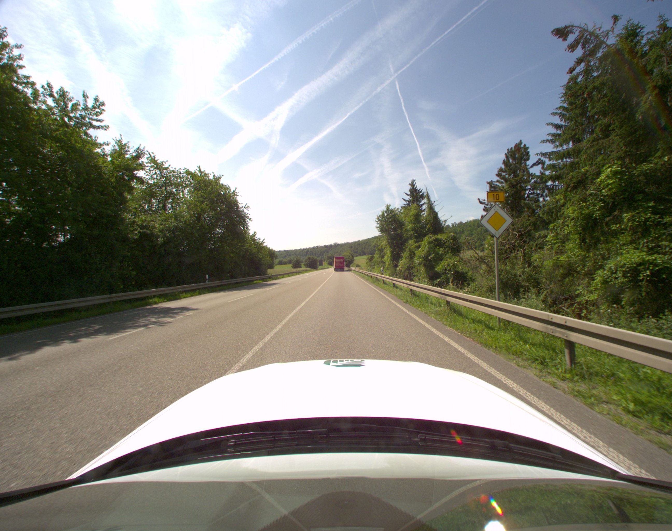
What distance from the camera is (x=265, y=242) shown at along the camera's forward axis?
3876 centimetres

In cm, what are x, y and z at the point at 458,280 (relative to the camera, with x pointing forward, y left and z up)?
(2102, -985, -139)

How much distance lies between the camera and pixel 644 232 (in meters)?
6.50

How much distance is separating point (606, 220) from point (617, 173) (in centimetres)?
134

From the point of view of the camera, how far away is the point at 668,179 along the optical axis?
21.4 ft

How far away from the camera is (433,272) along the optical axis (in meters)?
21.7

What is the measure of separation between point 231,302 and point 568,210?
12773 mm

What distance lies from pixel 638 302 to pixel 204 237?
2538 cm

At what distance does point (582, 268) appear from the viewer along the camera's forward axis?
26.1 feet

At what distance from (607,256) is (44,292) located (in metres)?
19.8

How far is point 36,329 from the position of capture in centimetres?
771

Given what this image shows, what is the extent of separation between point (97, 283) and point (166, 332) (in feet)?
32.2

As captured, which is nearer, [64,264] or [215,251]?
[64,264]

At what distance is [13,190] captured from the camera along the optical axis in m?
8.32

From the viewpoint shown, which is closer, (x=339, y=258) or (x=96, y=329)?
(x=96, y=329)

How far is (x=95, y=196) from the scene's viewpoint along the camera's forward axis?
10.5 metres

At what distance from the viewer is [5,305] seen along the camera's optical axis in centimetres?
882

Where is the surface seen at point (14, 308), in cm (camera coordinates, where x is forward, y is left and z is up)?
(779, 1009, -136)

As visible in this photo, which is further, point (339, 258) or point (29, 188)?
point (339, 258)

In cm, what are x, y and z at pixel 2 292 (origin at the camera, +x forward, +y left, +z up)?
(858, 1153, -97)

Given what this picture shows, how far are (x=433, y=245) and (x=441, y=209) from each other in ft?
33.6

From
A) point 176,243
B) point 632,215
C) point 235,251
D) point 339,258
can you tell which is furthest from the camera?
point 339,258

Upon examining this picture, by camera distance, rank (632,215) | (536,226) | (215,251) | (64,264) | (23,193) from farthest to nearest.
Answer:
(215,251) → (536,226) → (64,264) → (23,193) → (632,215)
